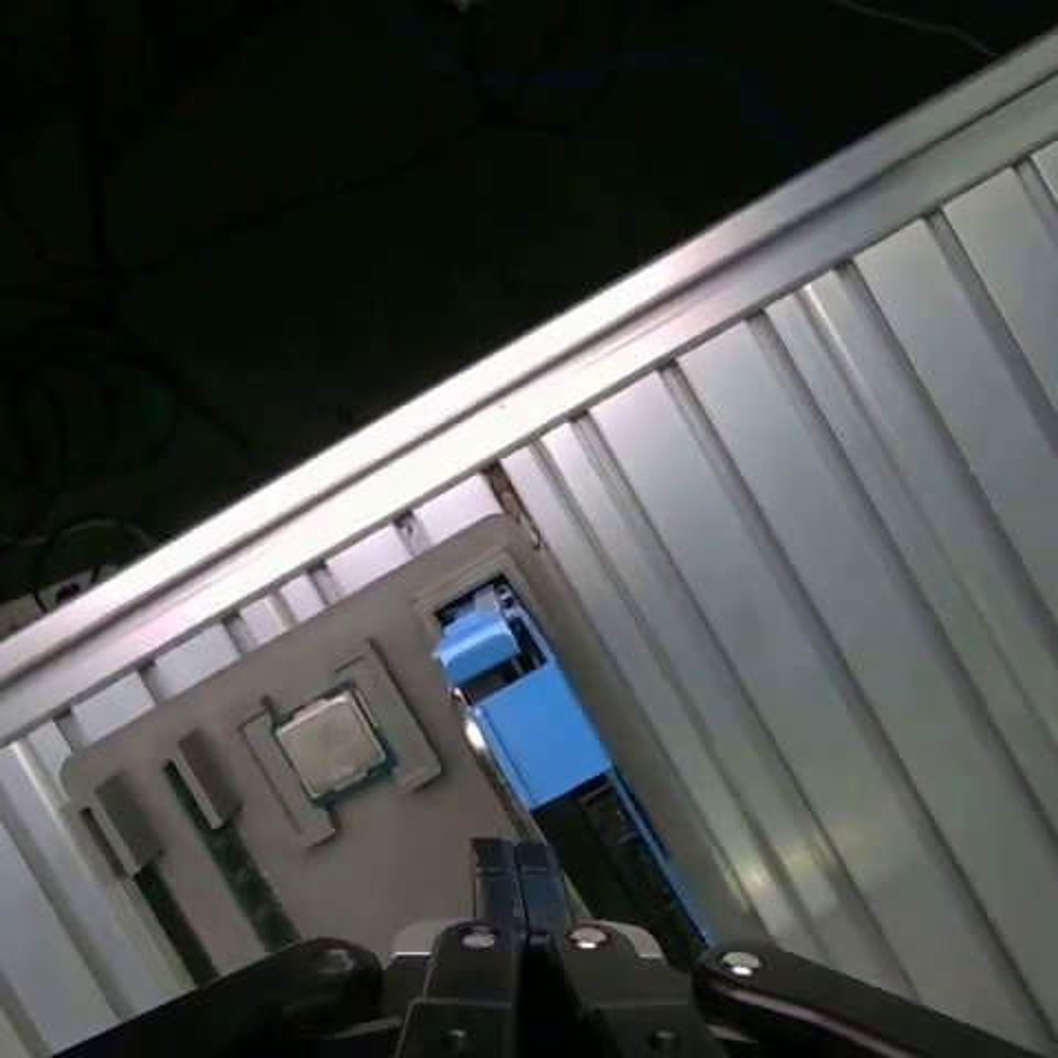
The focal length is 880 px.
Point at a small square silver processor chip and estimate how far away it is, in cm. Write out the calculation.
Location: (329, 739)
Edge pixels: (311, 705), (350, 784)
Apparent size = √((350 − 311)² + (784 − 705)²) = 88 px
True size ≈ 3.3 cm
Distance = focal length × true size / apparent size = 880 × 3.3 / 88 = 33.0 cm
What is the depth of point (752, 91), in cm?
115.8
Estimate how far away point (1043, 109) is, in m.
0.337
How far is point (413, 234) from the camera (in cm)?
116.4
